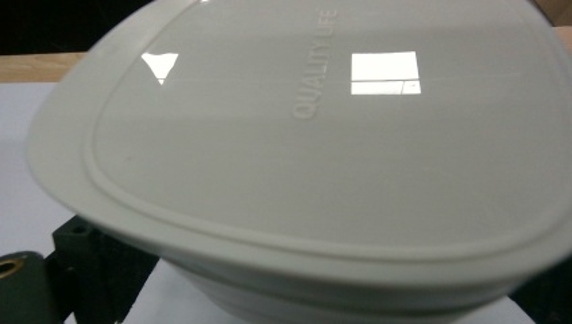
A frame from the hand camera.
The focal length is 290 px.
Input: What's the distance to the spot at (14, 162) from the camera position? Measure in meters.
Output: Estimated at 0.219 m.
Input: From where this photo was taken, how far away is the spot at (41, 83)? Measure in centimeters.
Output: Roughly 28.9 cm.
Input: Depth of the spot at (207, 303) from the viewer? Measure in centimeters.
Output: Estimated at 13.8 cm.
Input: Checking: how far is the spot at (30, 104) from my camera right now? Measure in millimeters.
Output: Looks like 264 mm.
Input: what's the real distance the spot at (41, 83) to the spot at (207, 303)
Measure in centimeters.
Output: Somewhere around 29.4 cm.
